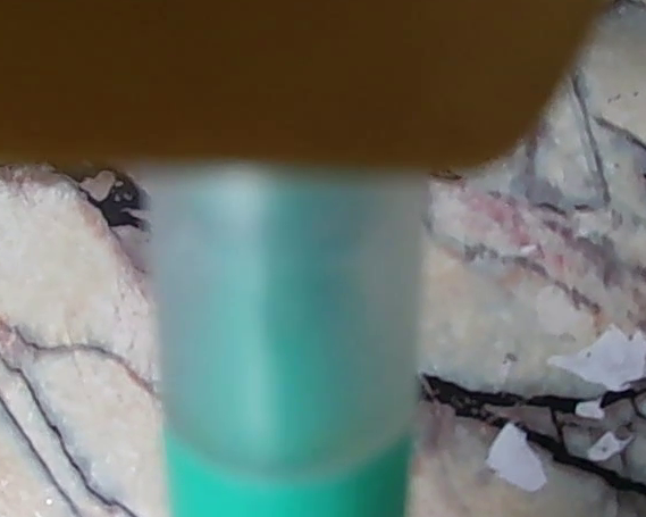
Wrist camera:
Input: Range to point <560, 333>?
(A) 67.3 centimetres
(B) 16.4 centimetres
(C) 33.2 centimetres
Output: B
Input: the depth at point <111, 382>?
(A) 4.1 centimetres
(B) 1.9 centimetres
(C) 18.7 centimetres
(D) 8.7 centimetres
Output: C
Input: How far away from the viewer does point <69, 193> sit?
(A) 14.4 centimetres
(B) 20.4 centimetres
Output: B
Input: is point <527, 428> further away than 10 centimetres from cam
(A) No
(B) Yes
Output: B
